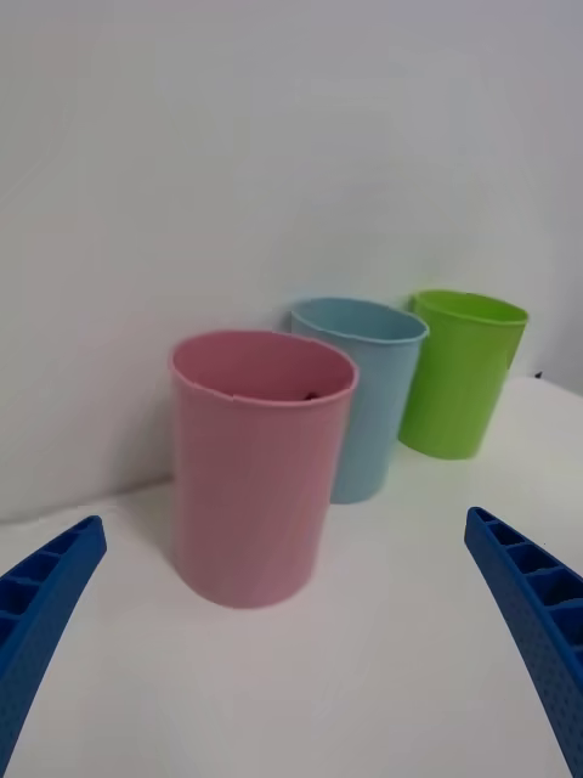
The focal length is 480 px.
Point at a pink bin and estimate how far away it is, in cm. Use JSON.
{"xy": [248, 474], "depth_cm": 38.0}
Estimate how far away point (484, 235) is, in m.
0.77
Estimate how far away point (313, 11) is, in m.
0.47
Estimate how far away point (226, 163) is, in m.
0.48
